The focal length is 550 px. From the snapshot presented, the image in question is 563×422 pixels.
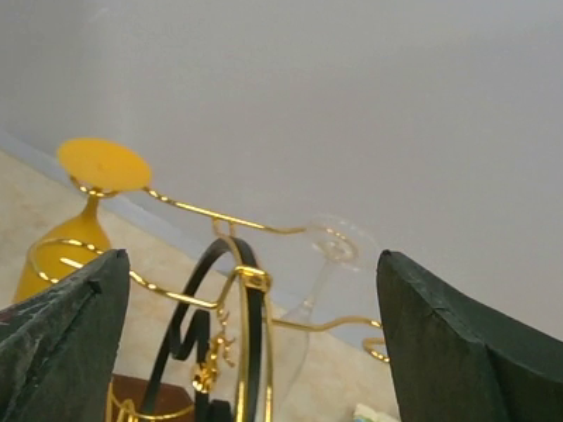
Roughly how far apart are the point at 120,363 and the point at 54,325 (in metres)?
0.537

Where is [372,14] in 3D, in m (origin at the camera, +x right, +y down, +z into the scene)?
(0.100, -0.216, 0.599)

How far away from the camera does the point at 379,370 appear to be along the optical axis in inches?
29.60

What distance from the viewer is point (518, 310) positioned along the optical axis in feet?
2.327

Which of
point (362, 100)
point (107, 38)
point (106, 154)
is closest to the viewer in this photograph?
point (106, 154)

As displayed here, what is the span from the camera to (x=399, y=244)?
71.6 centimetres

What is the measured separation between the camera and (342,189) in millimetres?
704

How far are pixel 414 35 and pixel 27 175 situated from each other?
55.1 centimetres

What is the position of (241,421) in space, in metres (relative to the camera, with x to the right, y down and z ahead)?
(-0.020, 0.103, 0.274)

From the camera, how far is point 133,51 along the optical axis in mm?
698

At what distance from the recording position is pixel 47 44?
72.9cm

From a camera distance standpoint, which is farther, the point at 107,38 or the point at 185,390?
the point at 107,38

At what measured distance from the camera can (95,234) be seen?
464 mm

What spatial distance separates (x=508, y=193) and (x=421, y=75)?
0.173 m

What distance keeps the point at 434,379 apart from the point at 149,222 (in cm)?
72.0

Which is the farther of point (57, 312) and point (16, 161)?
point (16, 161)

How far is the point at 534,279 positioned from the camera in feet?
2.247
